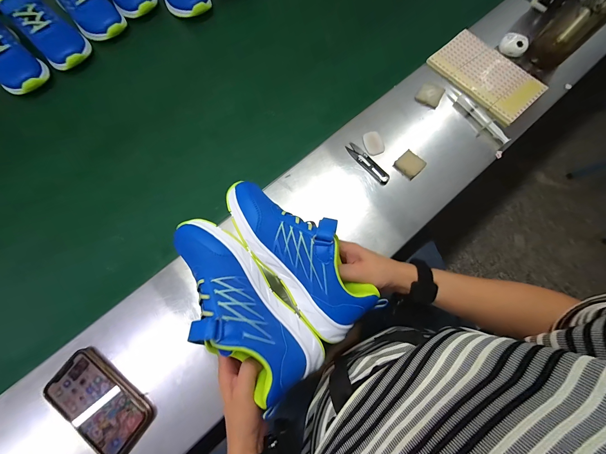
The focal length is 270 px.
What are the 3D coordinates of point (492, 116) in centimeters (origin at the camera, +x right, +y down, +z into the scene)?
(37.7, -21.9, 53.4)

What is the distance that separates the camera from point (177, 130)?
1.887 ft

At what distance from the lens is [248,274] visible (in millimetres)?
323

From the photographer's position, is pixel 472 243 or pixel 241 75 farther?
pixel 472 243

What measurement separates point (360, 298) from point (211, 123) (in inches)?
19.30

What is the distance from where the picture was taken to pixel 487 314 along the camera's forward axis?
0.342 meters

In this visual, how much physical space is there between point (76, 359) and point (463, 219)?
1.316 meters

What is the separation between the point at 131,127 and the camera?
1.835 ft

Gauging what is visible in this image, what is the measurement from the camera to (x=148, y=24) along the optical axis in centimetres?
64.9

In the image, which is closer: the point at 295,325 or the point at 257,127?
the point at 295,325

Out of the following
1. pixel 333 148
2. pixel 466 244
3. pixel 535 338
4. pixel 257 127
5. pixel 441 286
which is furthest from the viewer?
pixel 466 244

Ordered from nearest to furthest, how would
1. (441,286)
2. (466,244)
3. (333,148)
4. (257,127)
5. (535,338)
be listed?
(535,338) → (441,286) → (333,148) → (257,127) → (466,244)

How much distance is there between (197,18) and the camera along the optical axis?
0.639 meters

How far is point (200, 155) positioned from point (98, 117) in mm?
220

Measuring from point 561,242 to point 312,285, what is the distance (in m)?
1.500

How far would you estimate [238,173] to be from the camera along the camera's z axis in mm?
581

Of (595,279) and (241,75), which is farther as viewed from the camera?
(595,279)

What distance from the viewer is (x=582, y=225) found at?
49.64 inches

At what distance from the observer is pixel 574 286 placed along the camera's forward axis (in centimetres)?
119.7

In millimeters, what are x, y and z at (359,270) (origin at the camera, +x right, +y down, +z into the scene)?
(76, 59, 361)

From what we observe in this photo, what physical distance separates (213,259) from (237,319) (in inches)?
2.96

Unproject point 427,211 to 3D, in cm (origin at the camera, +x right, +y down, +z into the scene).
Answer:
(22.2, -2.8, 48.0)

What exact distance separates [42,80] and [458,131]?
0.868m
